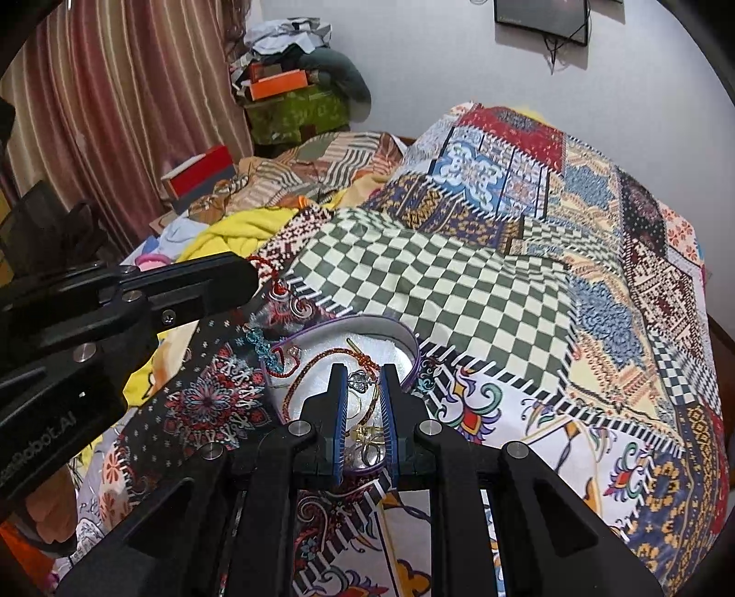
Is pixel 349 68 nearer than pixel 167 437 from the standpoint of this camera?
No

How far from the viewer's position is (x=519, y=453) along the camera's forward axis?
0.201 ft

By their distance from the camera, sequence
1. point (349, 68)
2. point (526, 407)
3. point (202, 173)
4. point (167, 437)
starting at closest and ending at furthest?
point (526, 407)
point (167, 437)
point (202, 173)
point (349, 68)

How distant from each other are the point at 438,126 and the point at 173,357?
2.051ft

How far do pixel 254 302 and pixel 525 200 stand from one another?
450mm

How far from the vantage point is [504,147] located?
0.435 metres

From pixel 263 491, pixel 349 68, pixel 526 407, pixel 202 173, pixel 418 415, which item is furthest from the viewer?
pixel 349 68

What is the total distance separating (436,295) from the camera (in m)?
0.214

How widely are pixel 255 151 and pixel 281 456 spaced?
6.016 ft

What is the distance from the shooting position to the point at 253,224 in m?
0.394

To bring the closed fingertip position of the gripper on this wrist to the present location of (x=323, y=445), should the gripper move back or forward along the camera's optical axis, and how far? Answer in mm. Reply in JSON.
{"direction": "back", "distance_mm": 56}

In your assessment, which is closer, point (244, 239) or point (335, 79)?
point (244, 239)

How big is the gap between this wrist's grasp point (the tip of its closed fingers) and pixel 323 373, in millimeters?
49

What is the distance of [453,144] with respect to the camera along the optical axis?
0.431m

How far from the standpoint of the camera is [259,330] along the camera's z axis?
214mm

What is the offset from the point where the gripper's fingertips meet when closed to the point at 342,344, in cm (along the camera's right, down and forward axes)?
(-1.1, -1.0, 5.6)

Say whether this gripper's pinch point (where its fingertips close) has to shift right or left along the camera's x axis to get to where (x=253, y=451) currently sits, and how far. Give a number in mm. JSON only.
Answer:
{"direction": "left", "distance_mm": 31}

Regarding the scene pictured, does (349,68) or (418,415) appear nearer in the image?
(418,415)

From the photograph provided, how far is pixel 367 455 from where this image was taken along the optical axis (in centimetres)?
13.9

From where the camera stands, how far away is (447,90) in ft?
3.405

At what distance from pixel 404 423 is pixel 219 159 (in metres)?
1.149

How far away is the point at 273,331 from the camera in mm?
216

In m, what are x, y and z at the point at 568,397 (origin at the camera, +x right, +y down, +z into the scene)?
(0.143, 0.063, 0.146)

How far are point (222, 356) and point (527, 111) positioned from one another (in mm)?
1422

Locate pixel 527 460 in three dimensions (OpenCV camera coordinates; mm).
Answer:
(46, 42, 58)

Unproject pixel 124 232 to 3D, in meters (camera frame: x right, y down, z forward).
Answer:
(-1.323, -0.403, 1.169)

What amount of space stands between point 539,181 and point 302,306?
0.486 m
